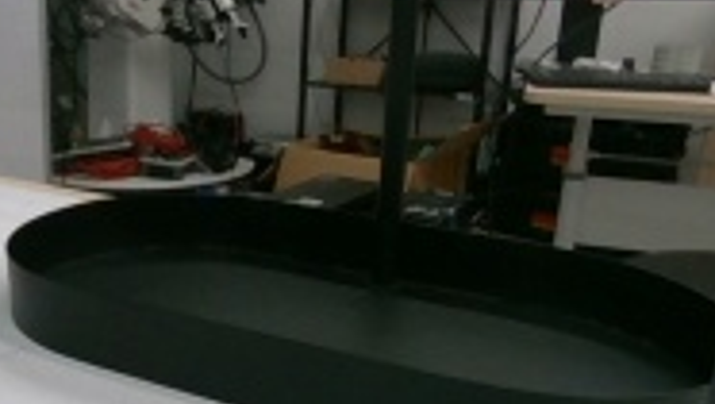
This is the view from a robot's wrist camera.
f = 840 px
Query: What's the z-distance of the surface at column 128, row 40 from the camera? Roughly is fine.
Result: Roughly 119 inches.
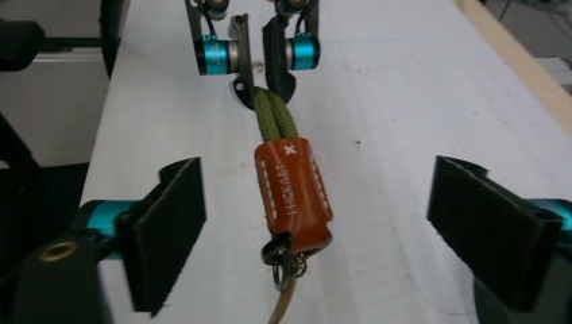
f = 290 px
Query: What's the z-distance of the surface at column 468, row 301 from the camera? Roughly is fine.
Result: Roughly 9 inches.
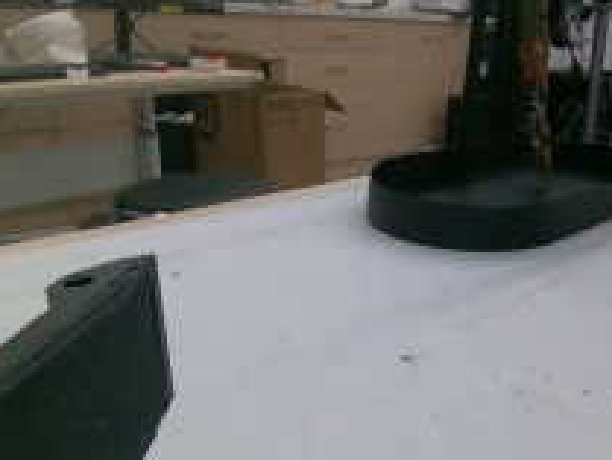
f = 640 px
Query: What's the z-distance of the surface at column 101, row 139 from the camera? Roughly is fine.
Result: Roughly 79 inches.
